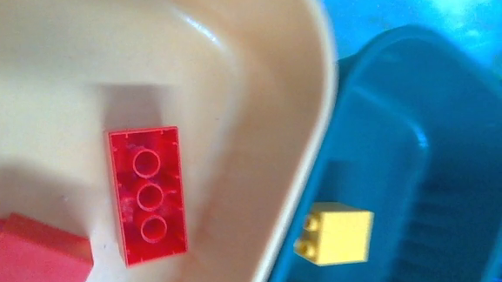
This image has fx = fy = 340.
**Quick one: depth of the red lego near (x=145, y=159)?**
Approximately 162 millimetres.

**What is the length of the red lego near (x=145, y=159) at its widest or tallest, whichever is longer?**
Approximately 63 millimetres.

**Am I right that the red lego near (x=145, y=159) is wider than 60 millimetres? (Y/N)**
N.

